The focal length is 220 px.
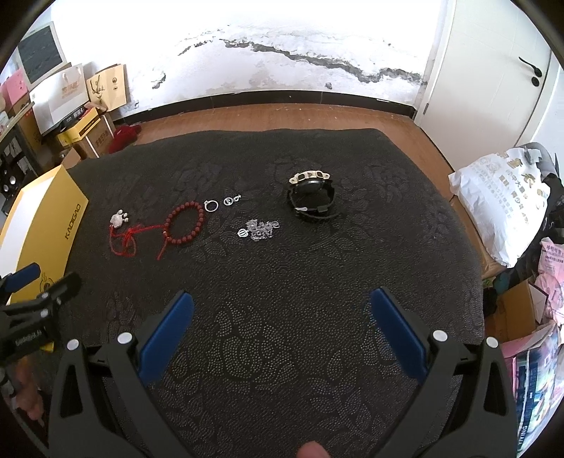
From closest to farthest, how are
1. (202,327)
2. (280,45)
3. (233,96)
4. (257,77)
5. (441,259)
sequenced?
1. (202,327)
2. (441,259)
3. (280,45)
4. (257,77)
5. (233,96)

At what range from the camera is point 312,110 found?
1315mm

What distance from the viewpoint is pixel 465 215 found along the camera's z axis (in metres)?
0.65

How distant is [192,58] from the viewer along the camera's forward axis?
990 millimetres

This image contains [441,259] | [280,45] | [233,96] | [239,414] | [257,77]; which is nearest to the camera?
[239,414]

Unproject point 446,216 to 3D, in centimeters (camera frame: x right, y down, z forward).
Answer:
(28.2, -2.5, 29.8)

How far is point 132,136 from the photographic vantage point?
113.5cm

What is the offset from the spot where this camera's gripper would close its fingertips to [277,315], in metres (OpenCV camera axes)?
(-0.008, 0.054, 0.090)

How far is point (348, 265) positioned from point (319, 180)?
0.374 feet

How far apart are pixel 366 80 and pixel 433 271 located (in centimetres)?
153.1

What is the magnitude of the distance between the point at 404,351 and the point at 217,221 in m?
0.26

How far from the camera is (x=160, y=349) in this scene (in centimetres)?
6.8

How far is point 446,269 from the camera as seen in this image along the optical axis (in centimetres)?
24.6

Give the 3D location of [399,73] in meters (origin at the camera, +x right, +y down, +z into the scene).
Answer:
(0.854, -1.161, 1.102)

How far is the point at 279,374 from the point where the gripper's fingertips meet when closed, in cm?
12.2

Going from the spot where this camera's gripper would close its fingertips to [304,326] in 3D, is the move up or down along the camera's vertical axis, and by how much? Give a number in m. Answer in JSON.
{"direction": "down", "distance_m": 0.064}

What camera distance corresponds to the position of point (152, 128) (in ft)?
4.07

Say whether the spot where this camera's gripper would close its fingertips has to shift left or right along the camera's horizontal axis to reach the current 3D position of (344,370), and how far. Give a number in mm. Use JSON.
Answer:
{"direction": "right", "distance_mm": 63}

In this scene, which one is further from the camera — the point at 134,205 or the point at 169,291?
the point at 134,205

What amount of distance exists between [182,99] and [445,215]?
1.66 metres

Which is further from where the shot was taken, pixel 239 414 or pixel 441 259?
pixel 441 259

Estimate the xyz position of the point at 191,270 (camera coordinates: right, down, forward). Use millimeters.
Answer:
(-112, 48, 243)

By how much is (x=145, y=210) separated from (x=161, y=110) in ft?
4.89

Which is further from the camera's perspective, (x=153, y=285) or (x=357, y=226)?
(x=357, y=226)

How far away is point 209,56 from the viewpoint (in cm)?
100.5

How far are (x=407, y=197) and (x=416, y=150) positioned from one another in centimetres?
116.0

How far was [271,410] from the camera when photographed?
0.16 meters
